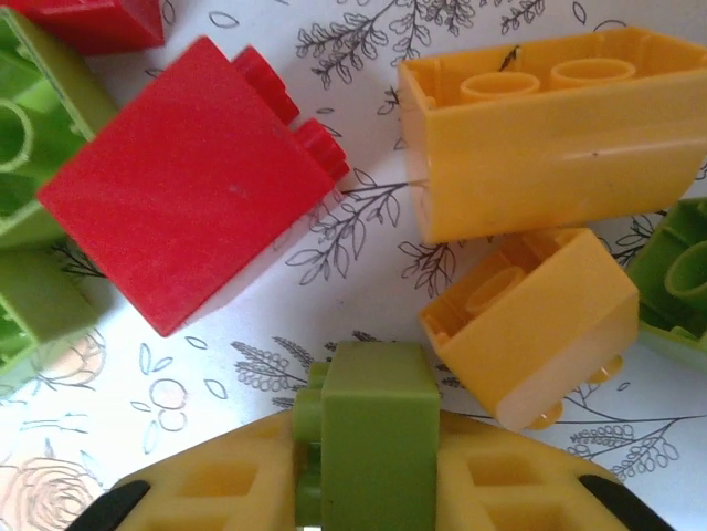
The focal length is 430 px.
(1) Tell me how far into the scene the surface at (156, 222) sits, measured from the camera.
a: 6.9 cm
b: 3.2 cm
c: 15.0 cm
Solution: a
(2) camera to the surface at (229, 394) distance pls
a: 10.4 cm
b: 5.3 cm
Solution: a
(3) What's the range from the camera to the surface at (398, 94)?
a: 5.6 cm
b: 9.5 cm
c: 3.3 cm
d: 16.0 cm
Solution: b
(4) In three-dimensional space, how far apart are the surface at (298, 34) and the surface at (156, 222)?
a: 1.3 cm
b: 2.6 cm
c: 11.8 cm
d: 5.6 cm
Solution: d
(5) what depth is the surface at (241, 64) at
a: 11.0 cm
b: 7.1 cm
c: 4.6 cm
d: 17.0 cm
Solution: b
